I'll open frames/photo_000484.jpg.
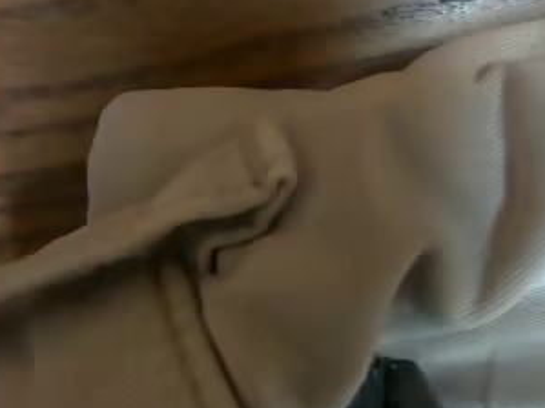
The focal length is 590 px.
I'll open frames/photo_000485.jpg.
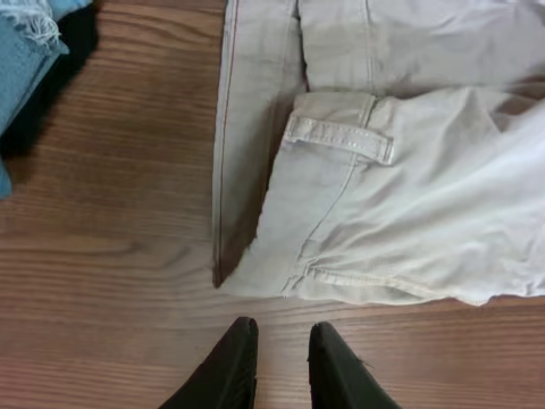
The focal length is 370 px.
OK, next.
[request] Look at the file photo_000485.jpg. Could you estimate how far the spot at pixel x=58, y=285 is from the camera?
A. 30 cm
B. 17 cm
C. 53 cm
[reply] A.
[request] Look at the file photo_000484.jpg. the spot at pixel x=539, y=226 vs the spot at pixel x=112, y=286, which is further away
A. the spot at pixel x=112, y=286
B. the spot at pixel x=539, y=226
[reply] A.
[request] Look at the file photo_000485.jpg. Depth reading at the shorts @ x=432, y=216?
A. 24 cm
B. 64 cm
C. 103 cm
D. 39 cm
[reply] A.
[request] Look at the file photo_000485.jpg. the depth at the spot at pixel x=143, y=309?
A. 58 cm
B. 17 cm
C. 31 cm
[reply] C.
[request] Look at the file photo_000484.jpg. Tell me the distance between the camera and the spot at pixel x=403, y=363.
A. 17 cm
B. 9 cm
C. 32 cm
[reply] B.
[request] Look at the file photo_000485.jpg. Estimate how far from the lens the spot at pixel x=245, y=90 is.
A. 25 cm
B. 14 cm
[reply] A.
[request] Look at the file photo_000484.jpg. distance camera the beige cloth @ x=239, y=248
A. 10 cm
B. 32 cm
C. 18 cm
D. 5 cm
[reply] A.
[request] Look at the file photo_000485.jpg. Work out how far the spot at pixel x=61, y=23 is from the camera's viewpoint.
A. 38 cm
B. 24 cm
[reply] B.
